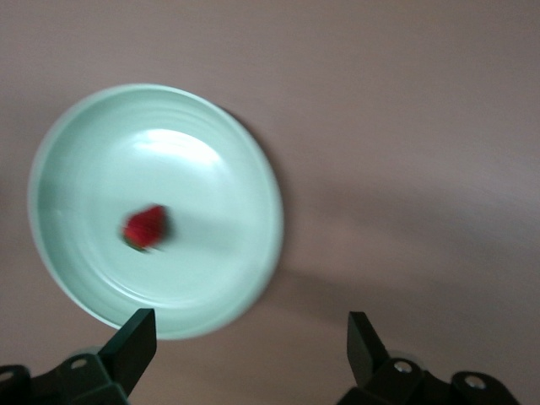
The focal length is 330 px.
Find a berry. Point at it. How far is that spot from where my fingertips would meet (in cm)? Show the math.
Where the fingertips would meet: at (252, 329), depth ~ 16.4 cm
Berry: at (145, 227), depth ~ 24.8 cm
Forward = object depth - fingertip depth = 24.8 - 16.4 = 8.4 cm
Right of the fingertips ~ -8.6 cm
Down from the fingertips ~ -4.6 cm
Distance = sqrt(forward**2 + right**2 + down**2) = sqrt(8.4**2 + (-8.6)**2 + (-4.6)**2) = 12.9 cm
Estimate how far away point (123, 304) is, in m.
0.275
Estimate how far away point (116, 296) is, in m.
0.276
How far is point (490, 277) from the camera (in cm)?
25.7
